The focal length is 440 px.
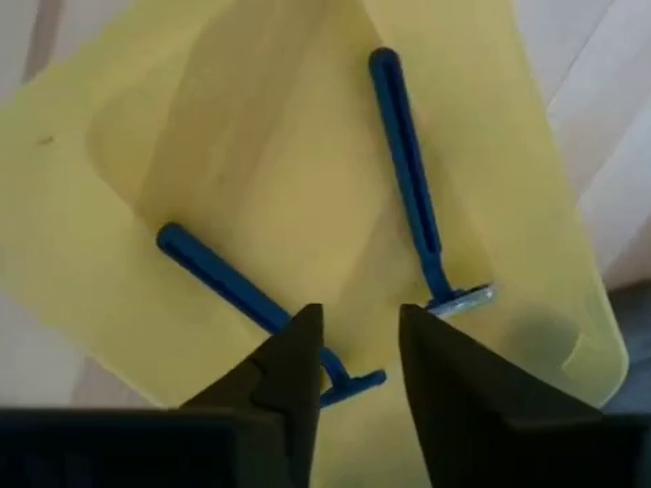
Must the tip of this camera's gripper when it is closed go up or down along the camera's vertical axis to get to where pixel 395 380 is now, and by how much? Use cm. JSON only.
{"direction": "down", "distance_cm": 5.1}

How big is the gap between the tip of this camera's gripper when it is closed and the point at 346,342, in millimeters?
104

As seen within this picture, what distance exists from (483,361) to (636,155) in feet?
0.593

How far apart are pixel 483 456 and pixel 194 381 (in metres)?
0.163

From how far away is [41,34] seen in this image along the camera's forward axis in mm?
133

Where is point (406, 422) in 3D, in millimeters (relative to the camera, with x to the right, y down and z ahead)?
(44, 98, 241)

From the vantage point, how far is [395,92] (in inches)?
6.08

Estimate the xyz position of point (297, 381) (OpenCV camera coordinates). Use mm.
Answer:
(-4, 21, 67)

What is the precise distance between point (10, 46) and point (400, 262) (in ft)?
0.526

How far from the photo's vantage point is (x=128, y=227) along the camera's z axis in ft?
0.534

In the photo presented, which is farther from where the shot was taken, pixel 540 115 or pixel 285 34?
pixel 540 115

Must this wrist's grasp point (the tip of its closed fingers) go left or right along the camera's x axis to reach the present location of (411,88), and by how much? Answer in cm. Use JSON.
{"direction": "right", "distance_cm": 2.3}

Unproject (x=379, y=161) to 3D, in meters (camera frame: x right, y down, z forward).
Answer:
(0.021, -0.032, 0.175)

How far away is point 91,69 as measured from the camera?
0.139 m

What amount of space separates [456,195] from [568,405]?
0.450ft

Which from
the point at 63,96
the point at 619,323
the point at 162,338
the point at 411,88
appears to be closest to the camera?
the point at 63,96

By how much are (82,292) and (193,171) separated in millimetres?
66

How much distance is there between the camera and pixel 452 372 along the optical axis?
72mm

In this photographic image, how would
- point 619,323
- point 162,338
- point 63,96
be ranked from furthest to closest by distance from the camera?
1. point 619,323
2. point 162,338
3. point 63,96

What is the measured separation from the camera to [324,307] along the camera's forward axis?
0.198m

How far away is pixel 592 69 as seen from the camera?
17.8 cm

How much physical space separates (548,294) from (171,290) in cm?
18.2

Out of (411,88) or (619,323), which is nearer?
(411,88)

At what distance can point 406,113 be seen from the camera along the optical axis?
0.159 metres

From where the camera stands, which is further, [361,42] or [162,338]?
[162,338]

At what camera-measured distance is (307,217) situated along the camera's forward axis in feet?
0.583

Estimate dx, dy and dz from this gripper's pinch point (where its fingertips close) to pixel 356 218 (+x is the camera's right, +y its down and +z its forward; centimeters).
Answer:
(0.3, -2.9, 7.4)
